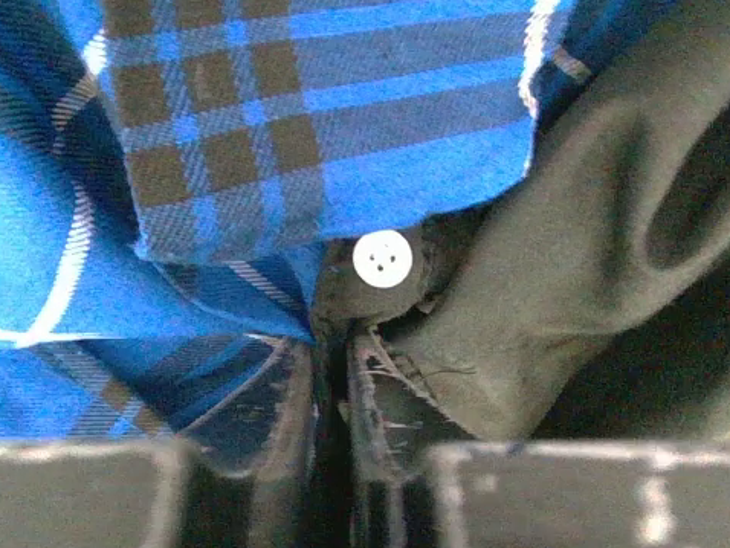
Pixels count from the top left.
Prompt: The small white button located at <382, 258> is how far from the point at <125, 0>? Say it as you would aloud.
Response: Six centimetres

Prompt: The point at <142, 374> is how far from the point at <712, 332>? Say it as you would aloud.
Response: Twelve centimetres

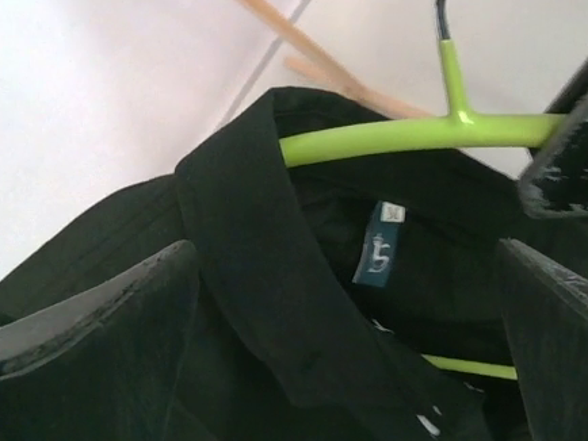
Prompt: The shirt located at <255, 295> is how far from the point at <325, 106>? Say it as you would aloud.
Response: Seven centimetres

Prompt: The point at <489, 100> is how far from the point at <226, 296>? Say it as you would aloud.
Response: Forty-two centimetres

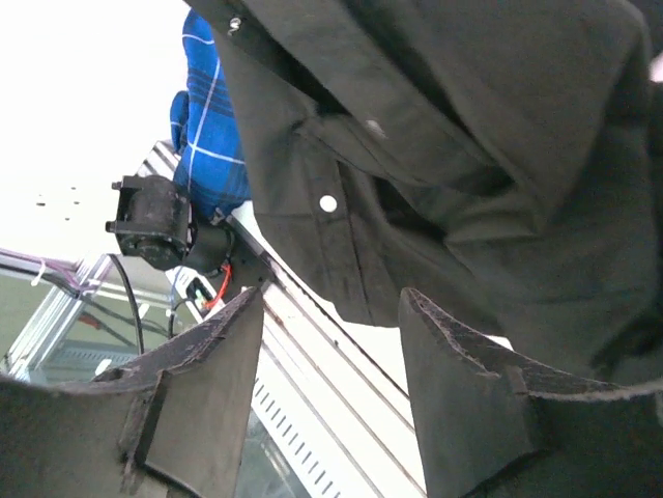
Prompt: The point at <244, 309> is how far from the white button located at <327, 203>? Say it as you would aloud.
Response: Twenty centimetres

Prompt: The point at <347, 156> is how far from the point at <582, 135>? Say it as you would aloud.
Response: Thirteen centimetres

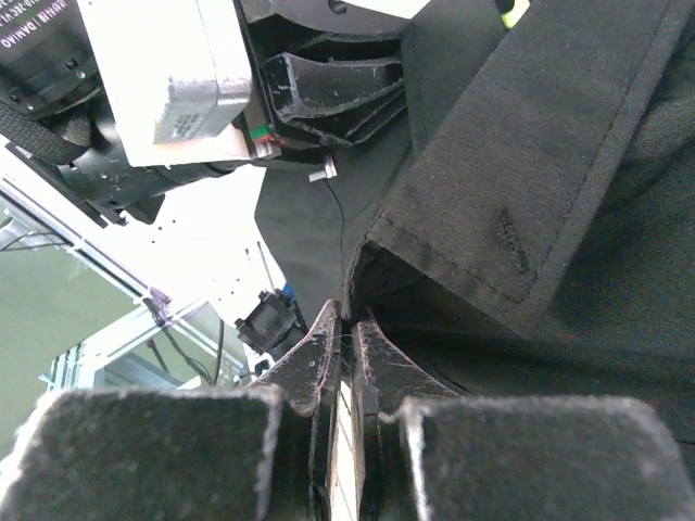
Prompt: The point at <411, 26> is how far from the white box located at <162, 76>? Say it as you would aloud.
Response: Thirteen centimetres

Prompt: The point at <162, 304> is how far from the point at <603, 457>? Say it as you would aloud.
Response: Ninety-seven centimetres

